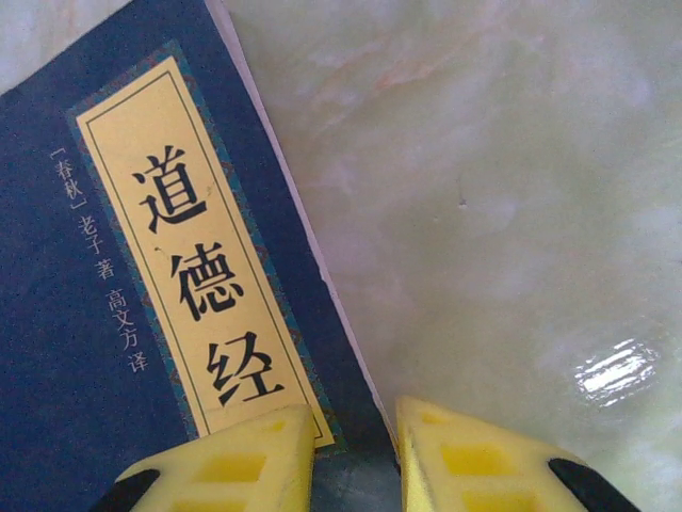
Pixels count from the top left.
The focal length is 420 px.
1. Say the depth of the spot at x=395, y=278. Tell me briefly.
The spot at x=395, y=278 sits about 0.095m away.
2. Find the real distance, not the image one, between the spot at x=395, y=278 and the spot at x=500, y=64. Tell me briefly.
Best guess: 0.050m.
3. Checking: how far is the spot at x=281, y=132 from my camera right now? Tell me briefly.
Depth: 0.097m.
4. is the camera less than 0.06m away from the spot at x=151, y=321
no
